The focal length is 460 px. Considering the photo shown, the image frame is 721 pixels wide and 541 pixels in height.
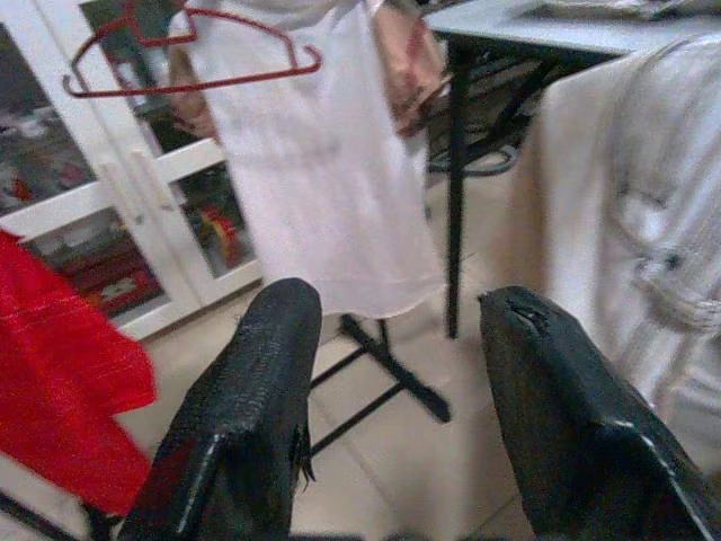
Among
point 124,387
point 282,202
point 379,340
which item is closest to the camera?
point 124,387

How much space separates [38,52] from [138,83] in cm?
19.3

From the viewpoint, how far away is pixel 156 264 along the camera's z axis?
3.738ft

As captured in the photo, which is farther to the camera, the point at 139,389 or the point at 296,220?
the point at 296,220

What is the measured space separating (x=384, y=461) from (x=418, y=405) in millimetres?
144

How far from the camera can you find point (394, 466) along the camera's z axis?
0.908m

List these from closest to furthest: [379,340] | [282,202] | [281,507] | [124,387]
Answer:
[281,507] → [124,387] → [282,202] → [379,340]

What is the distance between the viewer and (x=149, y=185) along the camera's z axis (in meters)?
1.029

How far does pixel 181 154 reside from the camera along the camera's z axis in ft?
3.401

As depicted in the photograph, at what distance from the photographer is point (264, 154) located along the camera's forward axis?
71.3 centimetres

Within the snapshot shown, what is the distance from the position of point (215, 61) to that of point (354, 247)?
0.356 metres

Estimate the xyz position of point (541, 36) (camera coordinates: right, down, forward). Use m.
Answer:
(0.209, -0.274, 0.533)

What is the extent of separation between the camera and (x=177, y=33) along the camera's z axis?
604 millimetres

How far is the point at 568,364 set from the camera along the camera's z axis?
68mm

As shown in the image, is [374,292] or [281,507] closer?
[281,507]

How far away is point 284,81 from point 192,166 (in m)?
0.512

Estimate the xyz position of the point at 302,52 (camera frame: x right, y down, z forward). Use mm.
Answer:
(-81, -291, 609)

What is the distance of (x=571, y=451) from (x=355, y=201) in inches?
27.41

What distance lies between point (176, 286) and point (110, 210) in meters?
0.262

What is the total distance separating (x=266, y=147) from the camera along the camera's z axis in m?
0.705

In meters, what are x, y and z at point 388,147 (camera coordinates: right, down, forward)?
(0.036, -0.179, 0.664)

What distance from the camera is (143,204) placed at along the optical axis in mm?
1041

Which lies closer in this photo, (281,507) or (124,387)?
(281,507)
